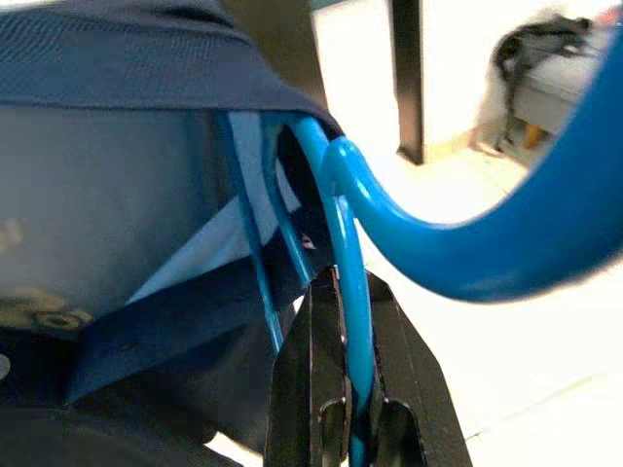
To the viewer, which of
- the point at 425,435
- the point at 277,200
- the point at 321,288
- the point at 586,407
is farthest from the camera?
the point at 586,407

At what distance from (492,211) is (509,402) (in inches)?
35.47

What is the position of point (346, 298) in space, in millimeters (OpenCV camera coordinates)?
(6, 12, 67)

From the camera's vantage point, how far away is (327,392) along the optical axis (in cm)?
6.7

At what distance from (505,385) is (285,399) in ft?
3.000

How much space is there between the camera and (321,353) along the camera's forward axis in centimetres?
7.1

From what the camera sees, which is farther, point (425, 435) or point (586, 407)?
point (586, 407)

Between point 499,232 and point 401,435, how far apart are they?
0.130 feet

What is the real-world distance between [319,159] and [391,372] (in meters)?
0.042

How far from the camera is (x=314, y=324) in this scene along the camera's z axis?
0.078 metres

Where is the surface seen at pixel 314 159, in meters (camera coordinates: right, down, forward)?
(0.000, -0.013, 0.078)

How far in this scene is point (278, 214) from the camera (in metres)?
0.125

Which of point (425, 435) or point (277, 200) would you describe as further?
point (277, 200)

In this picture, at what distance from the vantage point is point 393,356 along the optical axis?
0.233ft

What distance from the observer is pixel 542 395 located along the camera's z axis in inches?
31.54

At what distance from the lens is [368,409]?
0.069m

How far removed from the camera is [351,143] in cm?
7.0

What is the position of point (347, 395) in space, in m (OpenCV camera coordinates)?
(0.006, 0.029, 0.066)

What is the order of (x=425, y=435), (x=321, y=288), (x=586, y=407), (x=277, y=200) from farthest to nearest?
(x=586, y=407) > (x=277, y=200) > (x=321, y=288) > (x=425, y=435)

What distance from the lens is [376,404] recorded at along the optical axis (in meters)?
0.067

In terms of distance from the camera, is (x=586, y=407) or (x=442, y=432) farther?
(x=586, y=407)

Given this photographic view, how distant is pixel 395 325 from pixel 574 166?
42mm
